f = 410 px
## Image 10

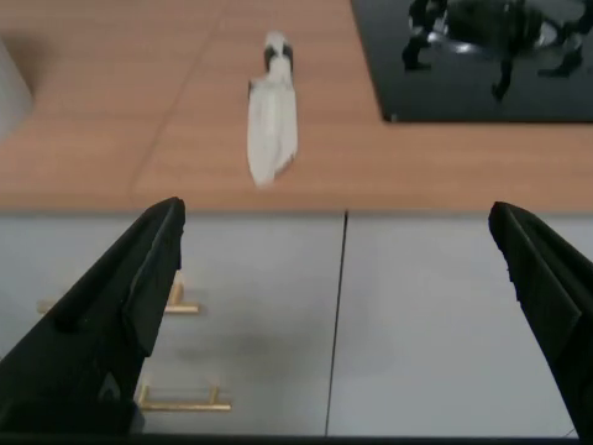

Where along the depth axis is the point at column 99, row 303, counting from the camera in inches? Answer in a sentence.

Seen from the camera, the point at column 99, row 303 lies at a depth of 3.2 inches.

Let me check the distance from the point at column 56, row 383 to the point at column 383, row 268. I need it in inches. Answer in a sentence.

The direct distance between the point at column 56, row 383 and the point at column 383, row 268 works out to 11.7 inches.

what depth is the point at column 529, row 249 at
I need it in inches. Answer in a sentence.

The range from the camera to the point at column 529, row 249 is 4.1 inches.

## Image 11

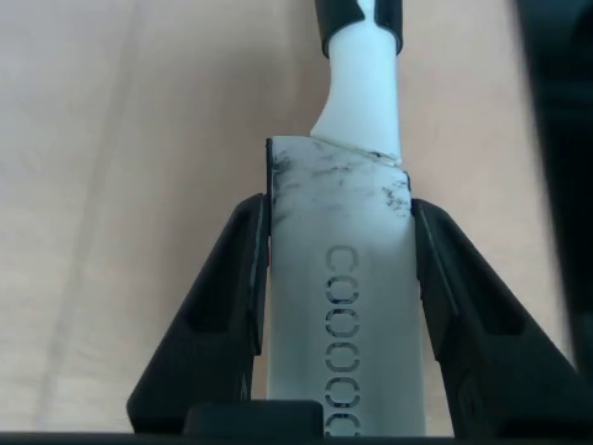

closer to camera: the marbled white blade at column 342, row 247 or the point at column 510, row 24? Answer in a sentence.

Out of the marbled white blade at column 342, row 247 and the point at column 510, row 24, closest to the camera is the marbled white blade at column 342, row 247.

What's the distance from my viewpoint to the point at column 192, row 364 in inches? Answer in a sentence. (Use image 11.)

The point at column 192, row 364 has a depth from the camera of 2.9 inches.

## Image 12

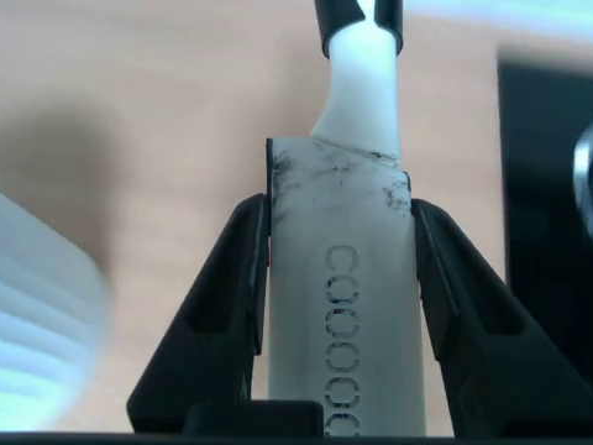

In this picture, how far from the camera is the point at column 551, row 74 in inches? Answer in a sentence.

The distance from the camera to the point at column 551, row 74 is 17.0 inches.

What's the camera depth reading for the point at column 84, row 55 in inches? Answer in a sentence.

The point at column 84, row 55 lies at roughly 18.8 inches from the camera.

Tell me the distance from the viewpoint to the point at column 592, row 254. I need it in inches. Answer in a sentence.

The camera is separated from the point at column 592, row 254 by 13.5 inches.

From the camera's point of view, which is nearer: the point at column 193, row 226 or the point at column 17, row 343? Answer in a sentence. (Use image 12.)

Comparing the point at column 193, row 226 with the point at column 17, row 343, the nearer to the camera is the point at column 17, row 343.

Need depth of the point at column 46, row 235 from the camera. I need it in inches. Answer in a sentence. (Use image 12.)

The image puts the point at column 46, row 235 at a depth of 10.8 inches.

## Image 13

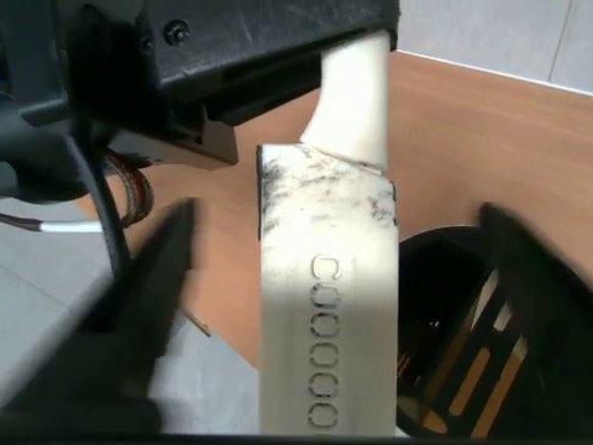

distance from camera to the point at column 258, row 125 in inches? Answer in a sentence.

The point at column 258, row 125 appears at a camera distance of 27.2 inches.

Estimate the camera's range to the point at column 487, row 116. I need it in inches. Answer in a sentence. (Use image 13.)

The distance from the camera to the point at column 487, row 116 comes out to 23.5 inches.

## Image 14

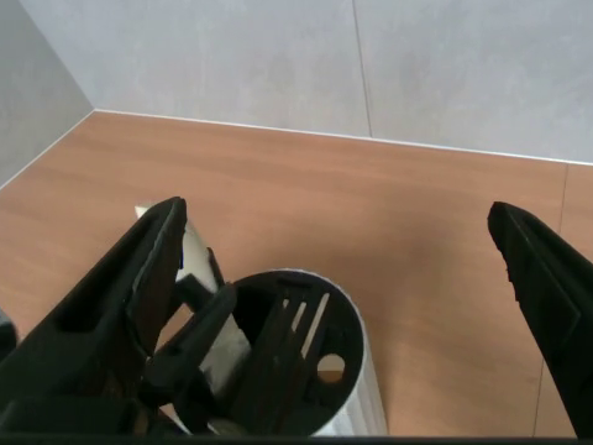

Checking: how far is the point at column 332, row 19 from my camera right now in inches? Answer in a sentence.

The point at column 332, row 19 is at a depth of 21.5 inches.

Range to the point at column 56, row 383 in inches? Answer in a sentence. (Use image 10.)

The point at column 56, row 383 sits 2.6 inches from the camera.

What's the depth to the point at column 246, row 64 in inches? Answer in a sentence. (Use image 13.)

Seen from the camera, the point at column 246, row 64 lies at a depth of 4.7 inches.

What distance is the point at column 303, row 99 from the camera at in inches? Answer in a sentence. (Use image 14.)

The point at column 303, row 99 lies at roughly 26.4 inches from the camera.

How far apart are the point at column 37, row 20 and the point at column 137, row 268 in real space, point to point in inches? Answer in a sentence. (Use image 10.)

distance from the point at column 37, row 20 to the point at column 137, row 268 is roughly 20.9 inches

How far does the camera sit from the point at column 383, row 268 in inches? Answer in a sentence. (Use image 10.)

The camera sees the point at column 383, row 268 at a depth of 13.4 inches.

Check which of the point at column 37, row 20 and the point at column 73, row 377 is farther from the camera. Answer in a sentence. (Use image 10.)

Between the point at column 37, row 20 and the point at column 73, row 377, the object deeper in the scene is the point at column 37, row 20.

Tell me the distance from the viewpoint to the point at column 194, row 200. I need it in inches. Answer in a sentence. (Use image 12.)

Seen from the camera, the point at column 194, row 200 lies at a depth of 15.0 inches.

